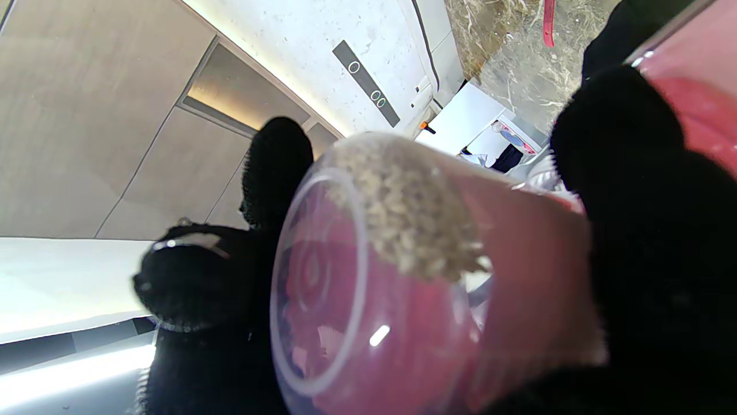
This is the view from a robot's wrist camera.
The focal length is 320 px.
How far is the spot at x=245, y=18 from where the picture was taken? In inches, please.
25.5 in.
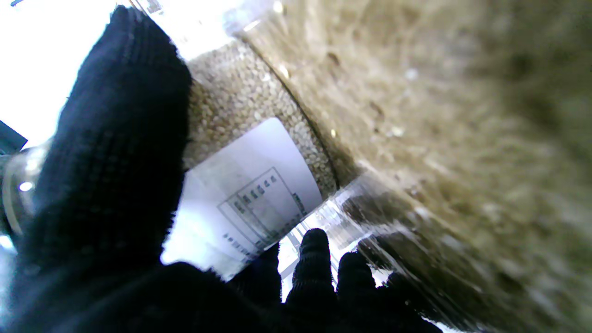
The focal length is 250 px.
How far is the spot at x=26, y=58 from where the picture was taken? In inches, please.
37.4 in.
